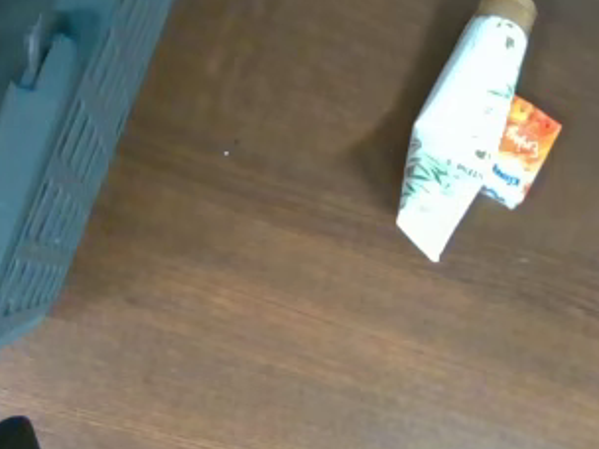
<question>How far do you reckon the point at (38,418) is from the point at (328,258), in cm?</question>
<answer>22.7 cm</answer>
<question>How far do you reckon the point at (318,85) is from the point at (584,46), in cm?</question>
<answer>23.9 cm</answer>
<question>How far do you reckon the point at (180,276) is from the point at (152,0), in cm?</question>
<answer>19.3 cm</answer>
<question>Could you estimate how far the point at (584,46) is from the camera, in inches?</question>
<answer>21.0 in</answer>
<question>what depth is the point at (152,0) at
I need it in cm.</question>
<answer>36.6 cm</answer>
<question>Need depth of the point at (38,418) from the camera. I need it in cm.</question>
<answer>45.0 cm</answer>
